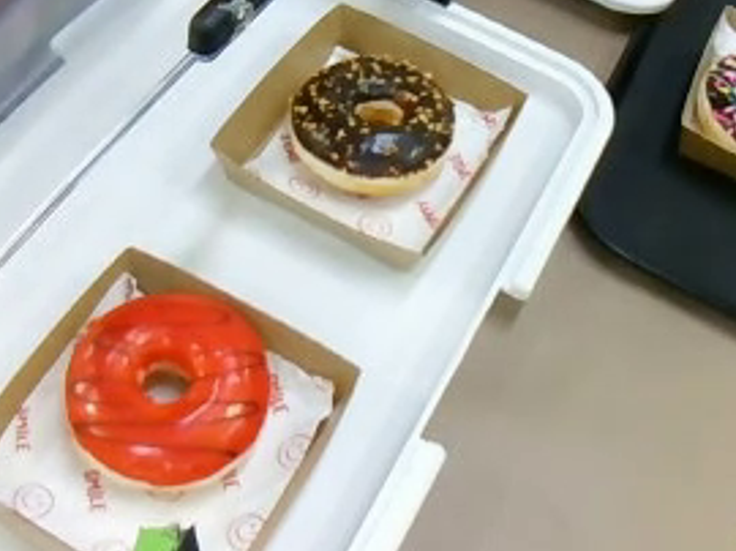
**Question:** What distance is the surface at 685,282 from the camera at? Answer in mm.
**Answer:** 545mm.

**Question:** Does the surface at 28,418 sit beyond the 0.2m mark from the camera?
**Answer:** Yes.

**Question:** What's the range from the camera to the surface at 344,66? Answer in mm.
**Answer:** 570mm.

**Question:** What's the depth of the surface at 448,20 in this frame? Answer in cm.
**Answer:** 60cm.

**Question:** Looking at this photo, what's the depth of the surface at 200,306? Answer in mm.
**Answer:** 451mm.

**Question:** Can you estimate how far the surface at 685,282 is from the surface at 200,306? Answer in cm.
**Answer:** 28cm.

